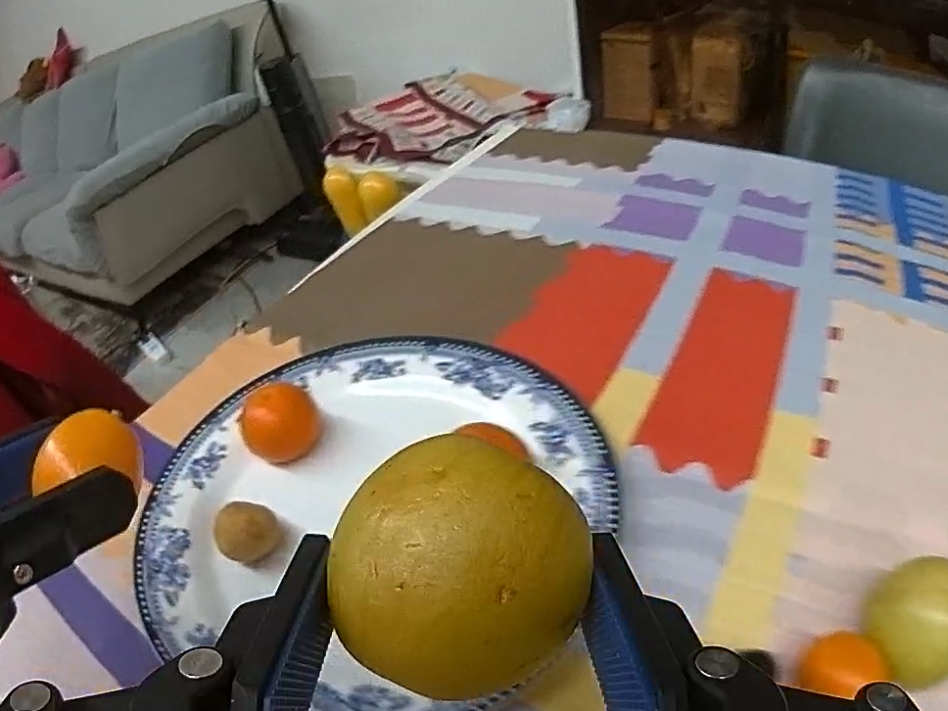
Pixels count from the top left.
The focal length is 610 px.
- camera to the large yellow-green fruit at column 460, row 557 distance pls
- 90 mm.
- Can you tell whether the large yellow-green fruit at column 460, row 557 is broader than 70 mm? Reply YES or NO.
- NO.
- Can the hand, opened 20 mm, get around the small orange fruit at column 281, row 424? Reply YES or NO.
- NO.
